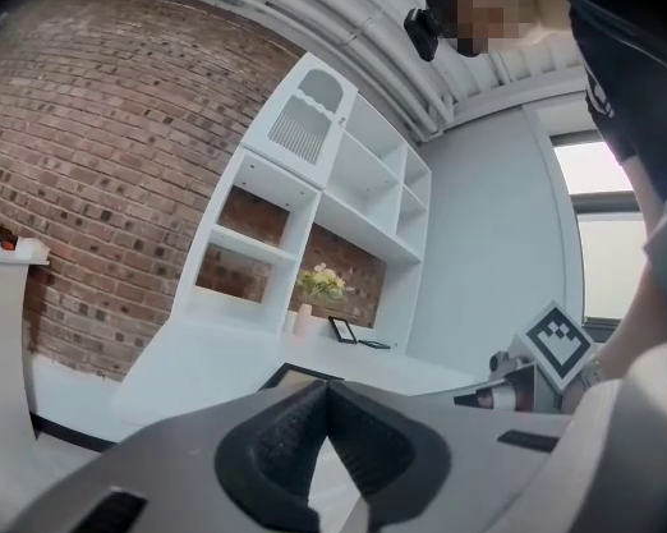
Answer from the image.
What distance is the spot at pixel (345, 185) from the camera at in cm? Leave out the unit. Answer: 99.9
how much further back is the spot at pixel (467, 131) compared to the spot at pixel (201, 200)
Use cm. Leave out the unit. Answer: 73.2
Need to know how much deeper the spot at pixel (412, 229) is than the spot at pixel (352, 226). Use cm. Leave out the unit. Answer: 26.6
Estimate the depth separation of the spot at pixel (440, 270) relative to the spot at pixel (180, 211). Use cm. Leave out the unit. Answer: 65.0
